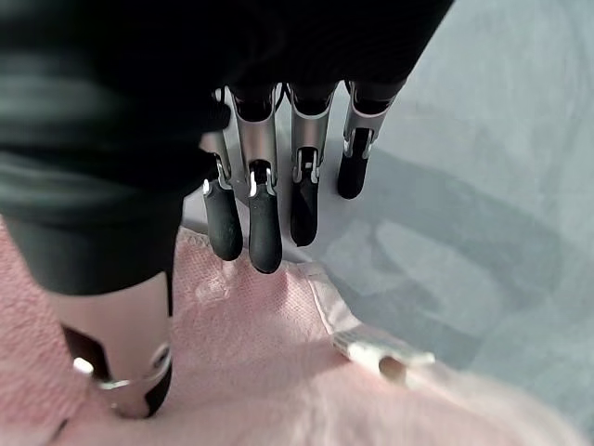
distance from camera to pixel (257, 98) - 10.7 cm
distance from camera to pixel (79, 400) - 10.1 cm
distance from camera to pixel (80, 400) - 10.1 cm
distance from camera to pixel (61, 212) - 5.2 cm
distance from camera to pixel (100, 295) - 6.2 cm
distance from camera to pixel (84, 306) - 6.2 cm
